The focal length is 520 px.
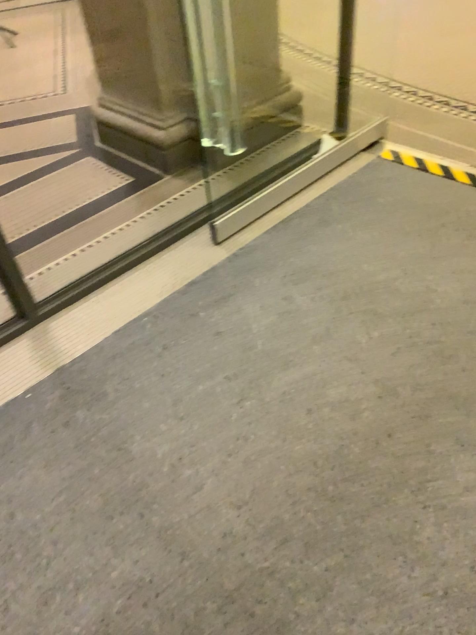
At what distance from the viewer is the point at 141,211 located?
2.66 metres

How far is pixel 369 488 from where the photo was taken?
1426 millimetres

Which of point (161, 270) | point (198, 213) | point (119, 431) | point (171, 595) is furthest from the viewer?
point (198, 213)

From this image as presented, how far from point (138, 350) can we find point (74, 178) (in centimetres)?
144

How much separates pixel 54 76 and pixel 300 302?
3516 millimetres

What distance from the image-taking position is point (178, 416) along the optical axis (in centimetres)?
166

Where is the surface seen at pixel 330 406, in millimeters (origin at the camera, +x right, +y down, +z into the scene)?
(290, 300, 1639)

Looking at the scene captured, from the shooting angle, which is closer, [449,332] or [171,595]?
[171,595]

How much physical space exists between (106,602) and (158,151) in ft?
7.20

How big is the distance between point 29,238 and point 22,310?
22.3 inches

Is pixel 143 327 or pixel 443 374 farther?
pixel 143 327

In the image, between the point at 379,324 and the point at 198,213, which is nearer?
the point at 379,324

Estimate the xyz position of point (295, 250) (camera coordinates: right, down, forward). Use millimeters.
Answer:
(251, -260, 2268)

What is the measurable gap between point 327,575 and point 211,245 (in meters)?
1.46

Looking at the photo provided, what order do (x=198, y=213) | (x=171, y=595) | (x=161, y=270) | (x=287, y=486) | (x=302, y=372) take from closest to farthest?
(x=171, y=595)
(x=287, y=486)
(x=302, y=372)
(x=161, y=270)
(x=198, y=213)

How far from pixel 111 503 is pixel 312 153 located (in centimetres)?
213

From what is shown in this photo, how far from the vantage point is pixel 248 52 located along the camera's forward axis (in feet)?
14.2

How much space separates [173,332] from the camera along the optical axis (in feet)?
6.40

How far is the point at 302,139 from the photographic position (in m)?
3.06

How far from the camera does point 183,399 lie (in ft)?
5.62

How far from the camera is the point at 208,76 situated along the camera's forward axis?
258cm

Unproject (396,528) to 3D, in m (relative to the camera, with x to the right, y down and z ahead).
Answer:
(0.41, 0.56, 1.34)

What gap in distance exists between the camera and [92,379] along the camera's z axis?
1.81 meters
